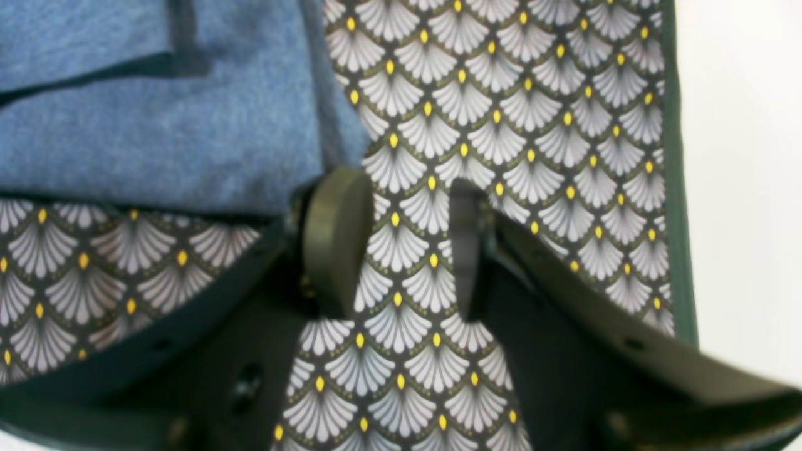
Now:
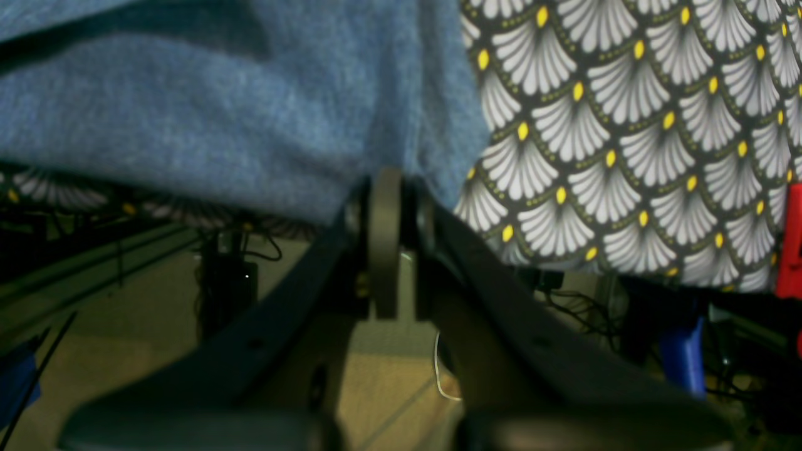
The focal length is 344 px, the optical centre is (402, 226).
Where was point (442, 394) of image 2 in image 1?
out of view
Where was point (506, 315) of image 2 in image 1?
on the gripper
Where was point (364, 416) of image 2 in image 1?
out of view
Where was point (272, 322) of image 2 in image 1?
on the gripper
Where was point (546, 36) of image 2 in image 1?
out of view
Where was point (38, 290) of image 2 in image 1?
out of view
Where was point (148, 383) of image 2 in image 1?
on the gripper
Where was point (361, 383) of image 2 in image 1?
out of view
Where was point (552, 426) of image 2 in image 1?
on the gripper
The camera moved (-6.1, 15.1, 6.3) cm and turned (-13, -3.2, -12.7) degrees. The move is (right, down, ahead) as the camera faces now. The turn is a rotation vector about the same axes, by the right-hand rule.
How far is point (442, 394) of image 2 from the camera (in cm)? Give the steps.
Match in image 1: out of view, so can't triangulate
Estimated depth ~ 105.8 cm
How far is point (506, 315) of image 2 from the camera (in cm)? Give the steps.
Match in image 1: it moves with the camera, so can't triangulate
Estimated depth ~ 6.4 cm
